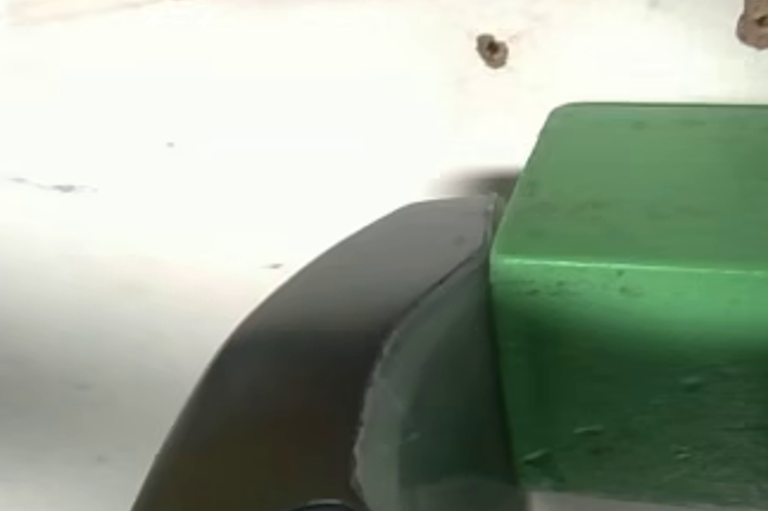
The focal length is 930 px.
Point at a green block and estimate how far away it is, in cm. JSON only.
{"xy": [676, 255], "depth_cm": 10.1}
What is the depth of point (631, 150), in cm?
12.1
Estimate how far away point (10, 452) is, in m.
0.23
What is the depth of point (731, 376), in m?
0.11
